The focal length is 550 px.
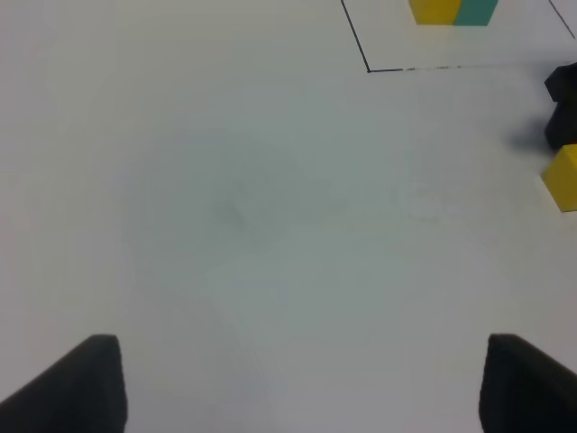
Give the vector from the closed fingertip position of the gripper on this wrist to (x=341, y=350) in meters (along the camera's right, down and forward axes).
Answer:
(0.028, 0.055, 0.234)

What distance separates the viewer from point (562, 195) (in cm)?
43.7

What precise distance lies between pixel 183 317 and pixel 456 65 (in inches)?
13.91

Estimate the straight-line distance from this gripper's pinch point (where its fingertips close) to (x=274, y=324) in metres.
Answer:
0.243

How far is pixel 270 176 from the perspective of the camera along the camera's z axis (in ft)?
1.414

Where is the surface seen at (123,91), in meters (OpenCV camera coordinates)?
(-0.143, -0.108, 0.465)

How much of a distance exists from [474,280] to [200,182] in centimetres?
21.6

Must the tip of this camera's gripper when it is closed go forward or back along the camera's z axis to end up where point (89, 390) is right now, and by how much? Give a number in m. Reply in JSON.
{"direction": "back", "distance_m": 0.021}

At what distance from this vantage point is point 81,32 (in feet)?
1.636

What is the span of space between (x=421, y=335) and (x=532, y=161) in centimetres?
19.8

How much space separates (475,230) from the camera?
0.423 m

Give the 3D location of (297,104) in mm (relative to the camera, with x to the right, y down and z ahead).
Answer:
(4, -101, 478)

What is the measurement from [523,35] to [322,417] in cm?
44.0

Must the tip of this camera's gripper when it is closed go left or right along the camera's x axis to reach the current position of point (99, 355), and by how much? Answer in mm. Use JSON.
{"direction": "left", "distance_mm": 41}

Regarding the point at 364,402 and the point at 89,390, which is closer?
the point at 89,390

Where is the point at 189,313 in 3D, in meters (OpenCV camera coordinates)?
(-0.068, 0.062, 0.361)

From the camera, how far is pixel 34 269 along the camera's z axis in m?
0.366

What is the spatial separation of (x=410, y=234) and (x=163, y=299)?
0.186 m

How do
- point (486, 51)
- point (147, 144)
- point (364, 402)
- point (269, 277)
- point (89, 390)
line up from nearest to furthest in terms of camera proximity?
point (89, 390), point (364, 402), point (269, 277), point (147, 144), point (486, 51)

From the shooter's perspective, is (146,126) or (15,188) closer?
(15,188)

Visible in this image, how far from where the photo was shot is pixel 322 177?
43.6 cm

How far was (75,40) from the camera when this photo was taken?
492 mm

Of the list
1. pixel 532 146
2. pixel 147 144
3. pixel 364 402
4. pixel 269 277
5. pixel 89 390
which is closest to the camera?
pixel 89 390

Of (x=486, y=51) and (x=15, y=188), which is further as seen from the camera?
(x=486, y=51)

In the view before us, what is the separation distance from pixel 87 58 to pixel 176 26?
88 millimetres

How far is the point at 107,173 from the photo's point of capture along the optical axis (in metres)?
0.416

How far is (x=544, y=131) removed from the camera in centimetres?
48.8
